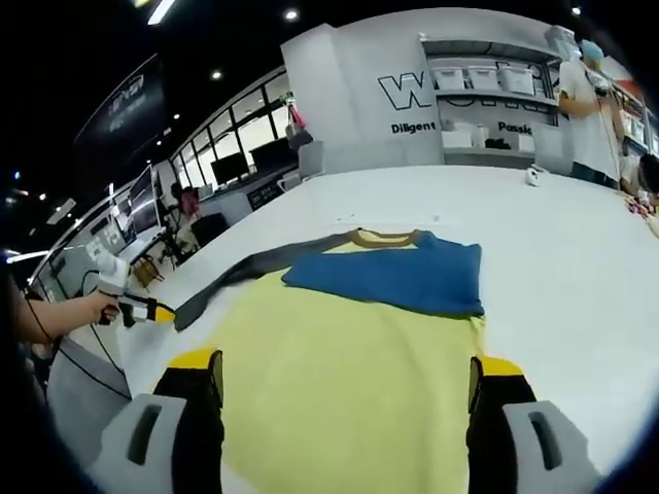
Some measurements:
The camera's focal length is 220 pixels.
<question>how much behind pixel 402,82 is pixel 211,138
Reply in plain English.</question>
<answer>My estimate is 2.02 m.</answer>
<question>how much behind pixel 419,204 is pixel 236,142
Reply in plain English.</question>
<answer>My estimate is 3.17 m.</answer>
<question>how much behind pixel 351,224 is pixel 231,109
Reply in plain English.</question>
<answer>My estimate is 2.76 m.</answer>
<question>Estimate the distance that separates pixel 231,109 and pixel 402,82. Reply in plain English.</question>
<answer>Approximately 3.44 m.</answer>
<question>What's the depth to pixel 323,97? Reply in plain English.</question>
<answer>2.08 m.</answer>
